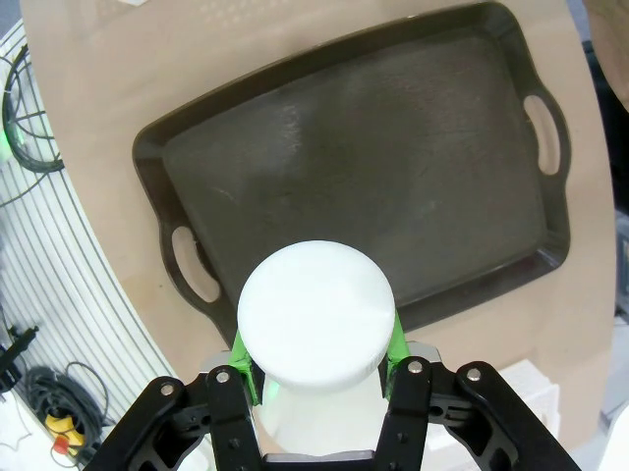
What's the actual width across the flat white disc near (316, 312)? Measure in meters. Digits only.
0.050
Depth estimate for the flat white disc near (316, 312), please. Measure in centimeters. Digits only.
10.9
